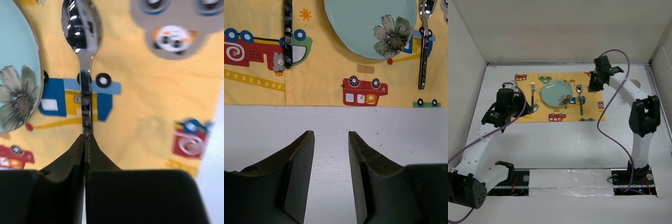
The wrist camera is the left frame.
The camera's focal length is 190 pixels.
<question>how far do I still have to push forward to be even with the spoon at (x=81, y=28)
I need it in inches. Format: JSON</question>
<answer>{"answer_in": 4.0}</answer>
